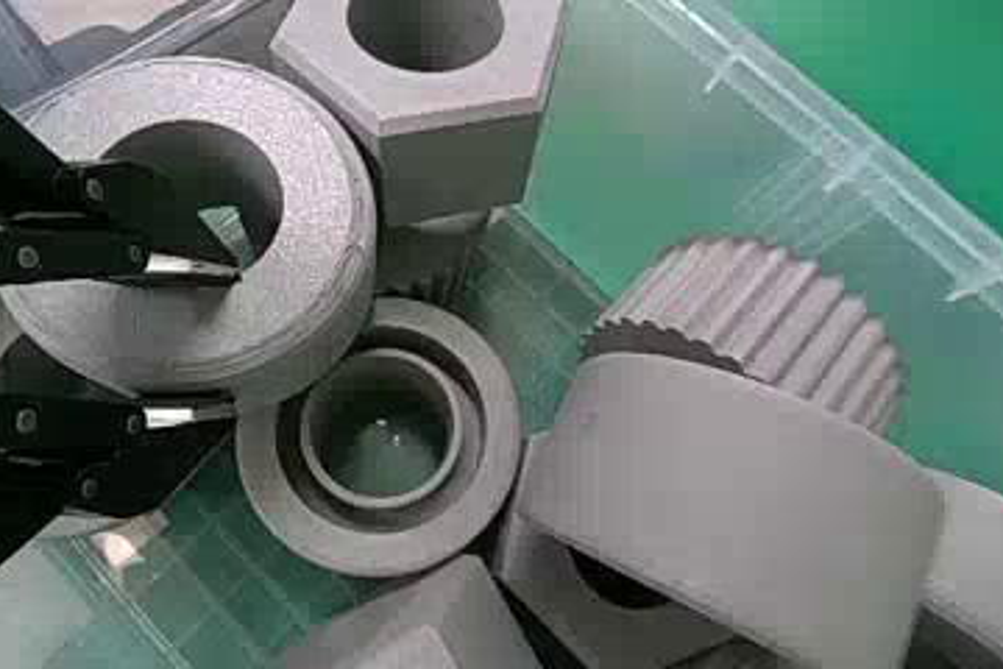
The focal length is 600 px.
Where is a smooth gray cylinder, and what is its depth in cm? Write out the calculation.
Location: (717, 486)
Endpoints: (691, 606), (800, 398)
Size in pixels = √((800 - 691)² + (606 - 398)²) = 235 px
Actual size ≈ 4.9 cm
Distance = focal length × actual size / size in pixels = 600 × 4.9 / 235 = 12.5 cm
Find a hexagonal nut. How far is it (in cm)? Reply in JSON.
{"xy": [444, 104], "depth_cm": 17.0}
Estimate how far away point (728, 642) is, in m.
0.19
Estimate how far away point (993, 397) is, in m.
0.19
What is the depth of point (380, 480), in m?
0.25
